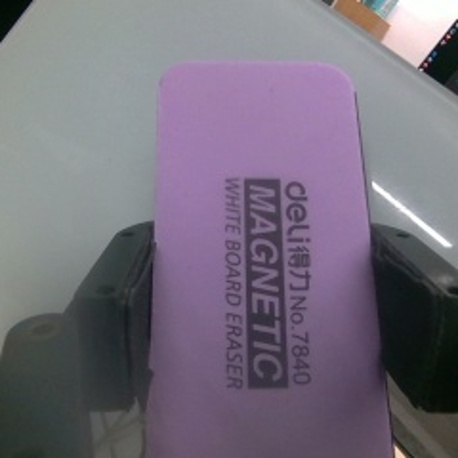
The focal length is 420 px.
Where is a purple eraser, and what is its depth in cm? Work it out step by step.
Position in the image: (270, 386)
Edge pixels: (155, 260), (369, 260)
Span in the image = 369 - 155 = 214 px
Physical span ≈ 4.7 cm
Depth = focal length × physical span / span in the image = 420 × 4.7 / 214 = 9.2 cm
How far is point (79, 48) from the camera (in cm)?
17.7
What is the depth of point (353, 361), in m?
0.087
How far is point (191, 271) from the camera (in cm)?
9.1
